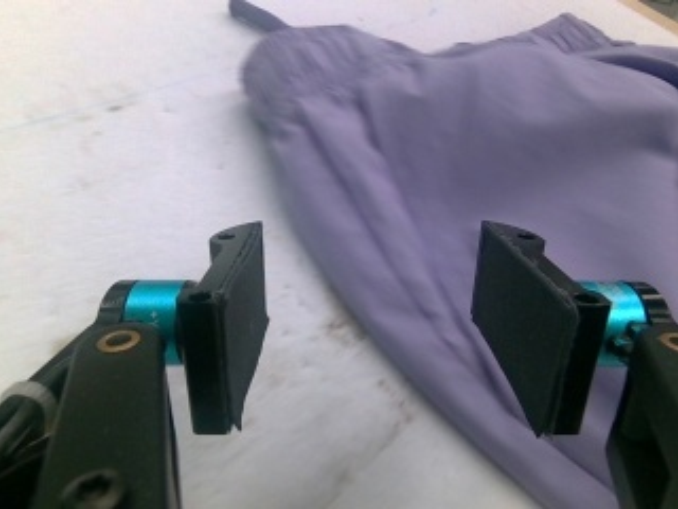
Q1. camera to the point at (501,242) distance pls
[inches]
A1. 3.7

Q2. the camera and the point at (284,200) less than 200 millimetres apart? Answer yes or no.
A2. yes

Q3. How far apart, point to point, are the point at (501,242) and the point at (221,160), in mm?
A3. 114

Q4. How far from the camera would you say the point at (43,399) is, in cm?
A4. 6.5

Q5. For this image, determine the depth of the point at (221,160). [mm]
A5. 172

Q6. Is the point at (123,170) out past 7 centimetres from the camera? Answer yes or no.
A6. yes

